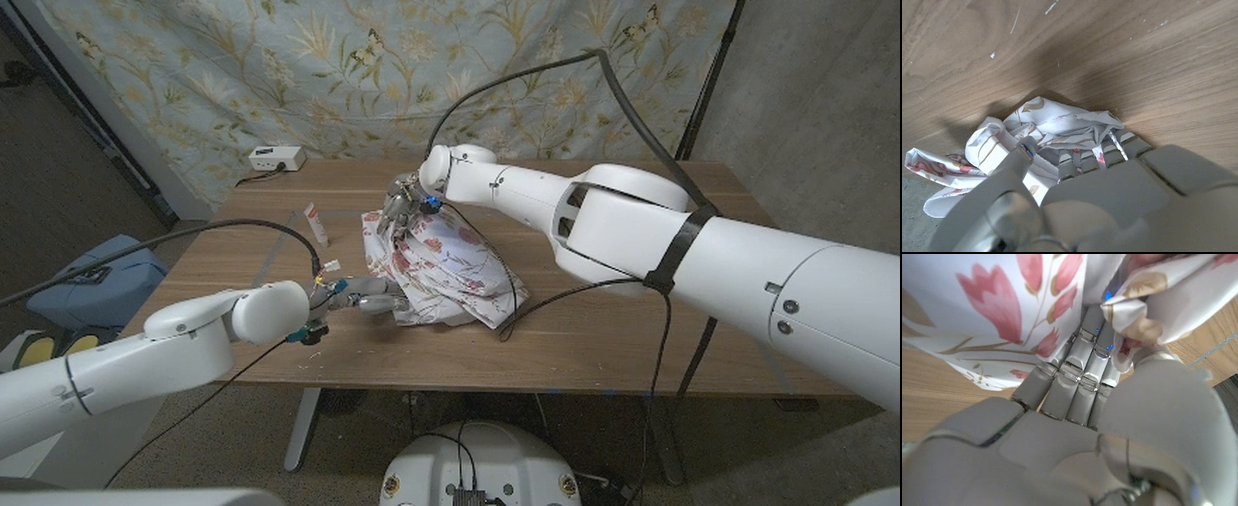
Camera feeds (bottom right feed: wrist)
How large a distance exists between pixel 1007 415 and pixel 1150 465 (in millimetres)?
57

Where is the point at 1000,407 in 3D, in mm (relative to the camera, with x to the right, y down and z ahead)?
(-30, 11, 71)

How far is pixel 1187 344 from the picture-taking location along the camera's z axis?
0.889 feet

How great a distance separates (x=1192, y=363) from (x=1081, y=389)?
0.35 m

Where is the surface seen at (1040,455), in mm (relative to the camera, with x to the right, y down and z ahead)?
(-11, 25, 58)

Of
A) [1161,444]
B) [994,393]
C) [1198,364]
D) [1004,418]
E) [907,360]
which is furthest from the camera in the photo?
[1198,364]

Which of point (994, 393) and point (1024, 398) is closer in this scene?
point (1024, 398)

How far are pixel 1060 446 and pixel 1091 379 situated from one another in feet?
0.17

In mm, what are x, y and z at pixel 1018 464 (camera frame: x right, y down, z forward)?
(-17, 26, 54)

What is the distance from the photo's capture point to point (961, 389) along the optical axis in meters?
0.26

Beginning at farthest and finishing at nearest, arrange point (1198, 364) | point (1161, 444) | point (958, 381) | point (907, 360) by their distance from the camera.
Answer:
point (1198, 364)
point (958, 381)
point (907, 360)
point (1161, 444)

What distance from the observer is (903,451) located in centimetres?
33.3

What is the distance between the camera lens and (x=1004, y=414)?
2.71 inches

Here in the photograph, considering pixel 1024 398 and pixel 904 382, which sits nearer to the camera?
pixel 1024 398

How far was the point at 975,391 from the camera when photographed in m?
0.27

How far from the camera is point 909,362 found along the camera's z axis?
0.21 m

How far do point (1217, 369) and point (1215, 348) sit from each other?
0.360 ft

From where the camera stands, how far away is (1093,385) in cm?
10.1

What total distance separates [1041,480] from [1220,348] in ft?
1.38

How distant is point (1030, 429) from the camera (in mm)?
65

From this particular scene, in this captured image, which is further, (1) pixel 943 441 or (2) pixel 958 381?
(2) pixel 958 381

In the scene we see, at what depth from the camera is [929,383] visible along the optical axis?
242 mm

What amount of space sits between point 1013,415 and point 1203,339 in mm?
351
